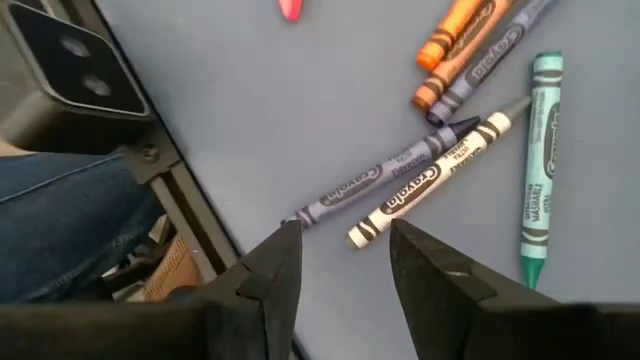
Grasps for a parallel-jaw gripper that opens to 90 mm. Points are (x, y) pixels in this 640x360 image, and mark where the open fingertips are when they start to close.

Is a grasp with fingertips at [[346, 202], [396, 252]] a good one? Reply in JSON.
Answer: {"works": true}

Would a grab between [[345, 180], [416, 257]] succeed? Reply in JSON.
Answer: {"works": true}

